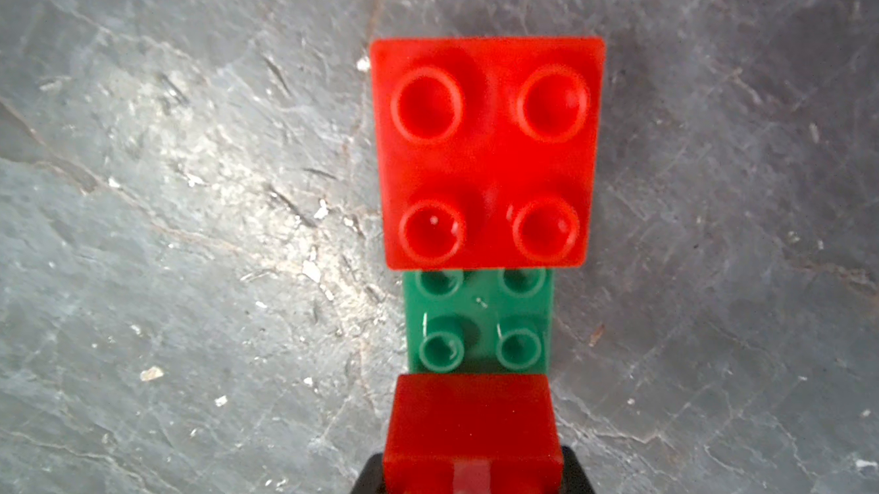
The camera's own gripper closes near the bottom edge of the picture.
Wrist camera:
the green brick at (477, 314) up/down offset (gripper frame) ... 3.4 cm up
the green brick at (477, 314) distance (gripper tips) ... 3.7 cm
